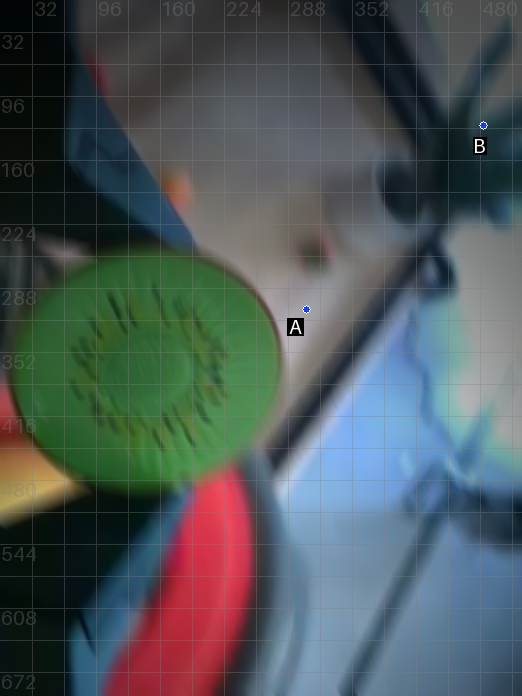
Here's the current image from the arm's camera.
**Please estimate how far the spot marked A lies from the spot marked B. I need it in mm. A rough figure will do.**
243 mm

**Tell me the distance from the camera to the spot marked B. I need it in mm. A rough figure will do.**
394 mm

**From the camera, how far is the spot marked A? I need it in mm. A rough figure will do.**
521 mm

